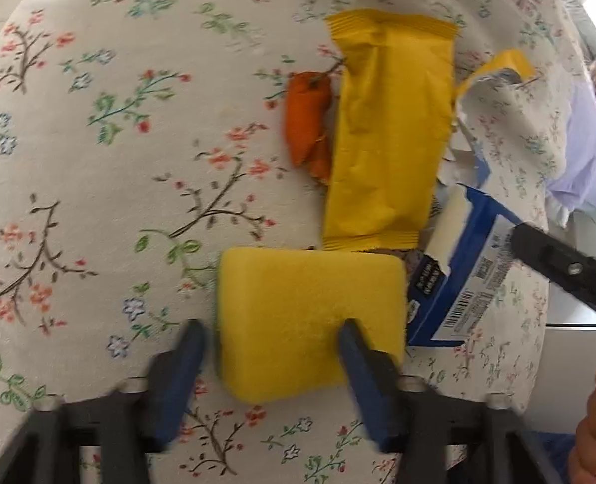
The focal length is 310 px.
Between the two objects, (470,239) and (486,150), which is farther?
(486,150)

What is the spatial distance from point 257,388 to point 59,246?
0.328 ft

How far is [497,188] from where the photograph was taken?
269 mm

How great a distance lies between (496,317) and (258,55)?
296 mm

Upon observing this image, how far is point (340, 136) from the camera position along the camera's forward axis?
133 millimetres

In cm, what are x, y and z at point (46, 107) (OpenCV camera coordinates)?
(-11.7, -6.5, 9.7)

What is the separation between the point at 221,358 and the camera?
116 mm

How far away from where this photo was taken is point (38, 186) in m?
0.095

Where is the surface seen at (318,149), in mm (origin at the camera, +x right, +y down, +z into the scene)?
(11, -46, 147)

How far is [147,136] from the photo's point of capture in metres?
0.122

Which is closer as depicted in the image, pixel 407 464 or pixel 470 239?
pixel 407 464

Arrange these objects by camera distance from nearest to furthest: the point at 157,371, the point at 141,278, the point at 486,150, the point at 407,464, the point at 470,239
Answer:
1. the point at 407,464
2. the point at 157,371
3. the point at 141,278
4. the point at 470,239
5. the point at 486,150

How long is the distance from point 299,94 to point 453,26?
0.095m

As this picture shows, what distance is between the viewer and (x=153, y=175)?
0.400ft

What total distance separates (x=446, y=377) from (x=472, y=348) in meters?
0.042

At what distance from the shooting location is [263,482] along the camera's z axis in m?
0.128

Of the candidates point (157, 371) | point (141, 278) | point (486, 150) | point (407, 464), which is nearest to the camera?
point (407, 464)

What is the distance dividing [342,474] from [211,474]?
8.5cm

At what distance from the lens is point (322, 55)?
17.6cm

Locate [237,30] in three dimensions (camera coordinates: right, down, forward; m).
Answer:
(-0.033, -0.127, 0.149)

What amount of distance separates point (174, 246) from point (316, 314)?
0.217ft

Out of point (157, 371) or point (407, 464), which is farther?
point (157, 371)

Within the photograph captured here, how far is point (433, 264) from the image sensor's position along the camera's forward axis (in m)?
0.151
